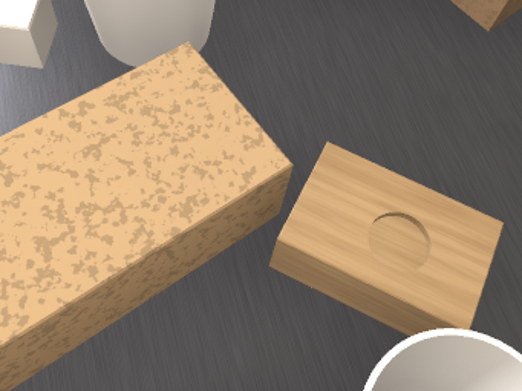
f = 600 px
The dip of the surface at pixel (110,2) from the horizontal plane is 83°.
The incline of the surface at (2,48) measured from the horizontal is 90°.
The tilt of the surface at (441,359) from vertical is 12°.
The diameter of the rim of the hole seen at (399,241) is 25 mm.
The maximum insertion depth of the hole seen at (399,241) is 4 mm.
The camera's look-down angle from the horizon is 63°.
